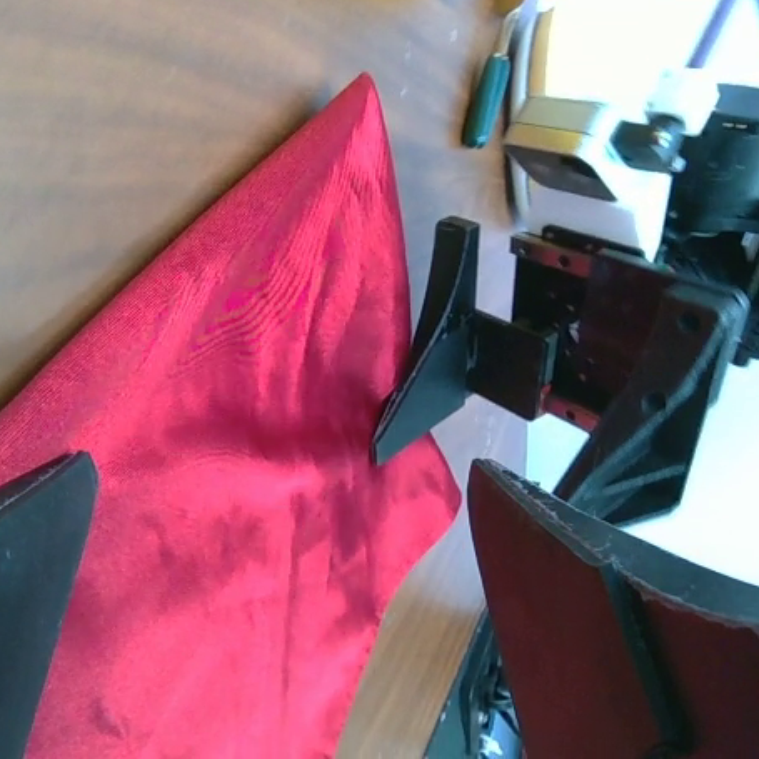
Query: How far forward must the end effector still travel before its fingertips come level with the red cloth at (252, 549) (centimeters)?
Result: 2.0
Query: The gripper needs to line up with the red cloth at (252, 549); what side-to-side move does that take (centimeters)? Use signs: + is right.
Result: -1.2
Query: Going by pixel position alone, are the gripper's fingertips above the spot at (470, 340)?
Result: no
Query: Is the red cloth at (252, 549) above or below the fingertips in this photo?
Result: below
